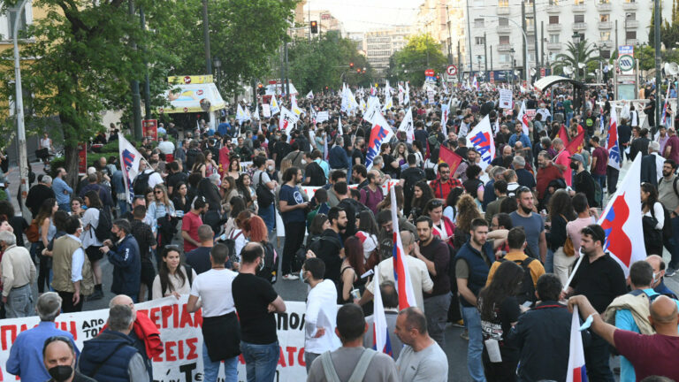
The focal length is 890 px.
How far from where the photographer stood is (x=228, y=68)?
49.5m

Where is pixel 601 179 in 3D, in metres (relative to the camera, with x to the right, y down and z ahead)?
(5.09, -0.23, 17.22)

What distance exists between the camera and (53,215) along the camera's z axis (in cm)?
1084

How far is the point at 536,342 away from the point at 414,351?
3.41 ft

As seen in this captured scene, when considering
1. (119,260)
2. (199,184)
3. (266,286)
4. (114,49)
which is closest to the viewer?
(266,286)

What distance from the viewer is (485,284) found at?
7.88 m

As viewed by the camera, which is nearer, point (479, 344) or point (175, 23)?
point (479, 344)

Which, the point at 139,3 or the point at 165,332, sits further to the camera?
the point at 139,3

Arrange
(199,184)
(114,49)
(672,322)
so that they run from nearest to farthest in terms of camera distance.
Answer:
(672,322) < (199,184) < (114,49)

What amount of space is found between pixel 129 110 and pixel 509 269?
2181 centimetres

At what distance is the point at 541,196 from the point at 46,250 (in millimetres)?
7116

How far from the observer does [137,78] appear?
20.7 m

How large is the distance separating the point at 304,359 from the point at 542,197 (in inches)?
257

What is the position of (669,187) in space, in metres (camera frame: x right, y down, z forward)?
(4.62, -0.06, 12.41)

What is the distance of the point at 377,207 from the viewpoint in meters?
11.5

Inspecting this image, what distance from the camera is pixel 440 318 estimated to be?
8406mm

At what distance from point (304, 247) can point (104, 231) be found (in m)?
3.52

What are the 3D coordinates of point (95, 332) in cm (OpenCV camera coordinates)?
(-236, 137, 855)

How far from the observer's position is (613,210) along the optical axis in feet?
24.9

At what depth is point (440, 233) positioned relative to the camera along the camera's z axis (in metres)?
10.0

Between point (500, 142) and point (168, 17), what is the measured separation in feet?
28.9

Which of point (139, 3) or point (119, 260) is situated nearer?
point (119, 260)

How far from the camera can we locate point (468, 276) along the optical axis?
26.4ft
